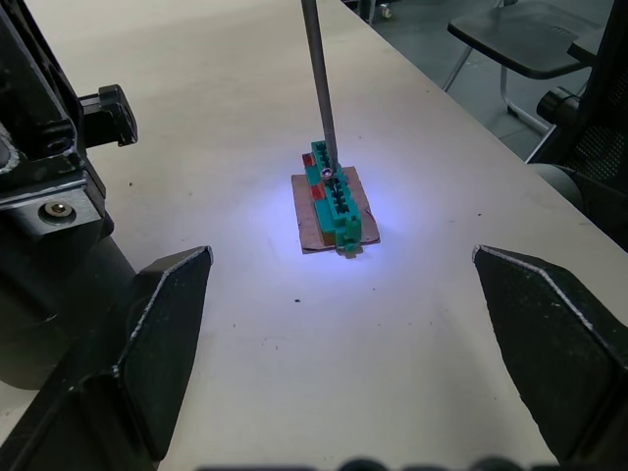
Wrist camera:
Operator: Is point (469,385) less than 9 in out from the lens?
Robot: Yes
Operator: Which of point (404,446) and point (101,415) is at the greater distance from the camera? Answer in a sentence.
Robot: Looking at point (404,446) and point (101,415), the one further back is point (404,446).
Operator: Using depth, how far is point (469,385) from point (429,279)? Answer in a sentence.
Robot: The direct distance between point (469,385) and point (429,279) works out to 1.4 in.
Operator: Point (23,96) is how far from point (101,415)? Answer in a sentence.
Robot: The straight-line distance between point (101,415) and point (23,96) is 2.2 in.
Operator: Camera-to-point (40,67) range? Answer in a sentence.
Robot: The camera depth at point (40,67) is 2.7 in.
Operator: Tell me which of point (429,279) and point (23,96) sits nearer to the lens. Answer in a sentence.
Robot: Of point (429,279) and point (23,96), nearest the camera position is point (23,96).
Operator: What's the range from the camera to point (247,201)? Answer in a sentence.
Robot: In camera coordinates, point (247,201) has a depth of 6.1 in.
Operator: How far apart are point (40,67) and point (247,201) in real space, point to point? Answer in a sentence.
Robot: Measured point to point, point (40,67) and point (247,201) are 3.6 in apart.
